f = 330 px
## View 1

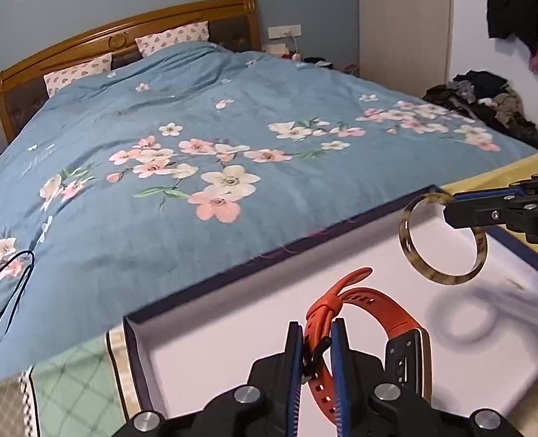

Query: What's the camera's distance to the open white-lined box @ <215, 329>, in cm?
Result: 22.9 centimeters.
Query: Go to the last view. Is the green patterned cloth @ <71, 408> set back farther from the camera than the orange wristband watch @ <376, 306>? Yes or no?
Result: Yes.
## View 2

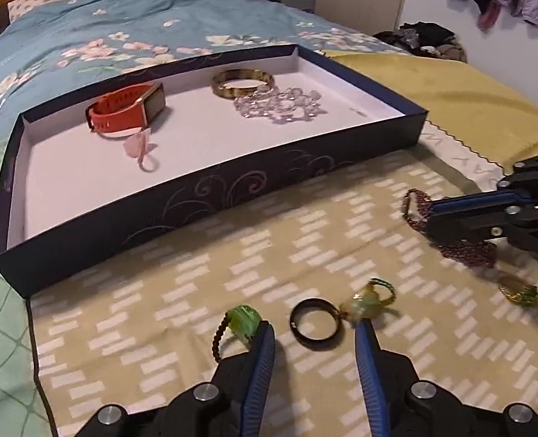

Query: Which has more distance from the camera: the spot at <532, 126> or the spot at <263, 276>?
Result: The spot at <532, 126>.
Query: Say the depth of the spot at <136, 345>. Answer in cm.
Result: 12.2 centimeters.
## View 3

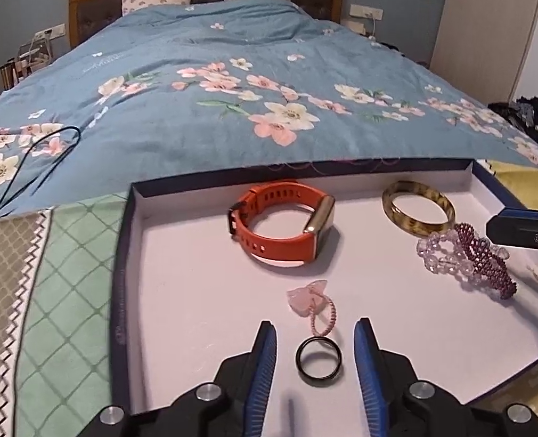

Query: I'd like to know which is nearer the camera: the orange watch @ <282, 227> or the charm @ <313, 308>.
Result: The charm.
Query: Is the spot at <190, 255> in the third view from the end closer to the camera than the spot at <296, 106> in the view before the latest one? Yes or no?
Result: No.
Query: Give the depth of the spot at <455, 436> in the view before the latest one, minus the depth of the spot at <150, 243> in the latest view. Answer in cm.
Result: -15.7 centimeters.
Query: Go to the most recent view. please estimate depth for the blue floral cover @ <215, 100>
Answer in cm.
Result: 51.0 centimeters.
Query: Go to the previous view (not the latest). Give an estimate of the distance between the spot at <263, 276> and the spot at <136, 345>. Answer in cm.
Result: 6.6 centimeters.
